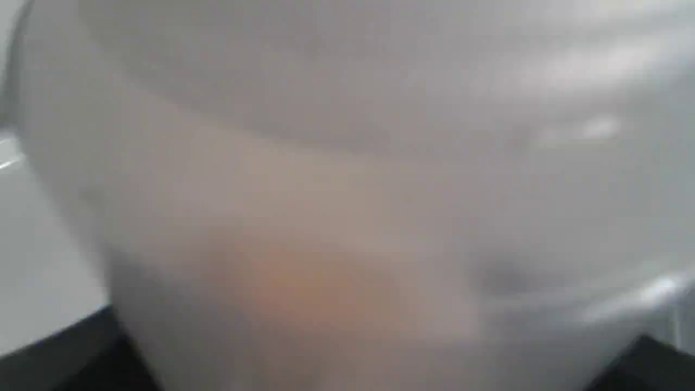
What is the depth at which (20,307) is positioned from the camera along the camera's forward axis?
8.86 inches

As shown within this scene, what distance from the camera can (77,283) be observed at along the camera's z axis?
0.807ft

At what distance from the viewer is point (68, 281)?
24.2cm

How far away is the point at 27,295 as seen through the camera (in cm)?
22.8

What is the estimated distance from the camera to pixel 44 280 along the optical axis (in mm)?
234

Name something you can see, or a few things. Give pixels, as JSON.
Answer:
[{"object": "bottle", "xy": [347, 178]}]

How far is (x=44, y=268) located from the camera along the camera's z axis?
0.235 m

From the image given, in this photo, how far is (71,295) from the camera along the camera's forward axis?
24.3 centimetres

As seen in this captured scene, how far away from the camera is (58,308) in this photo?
0.237 meters
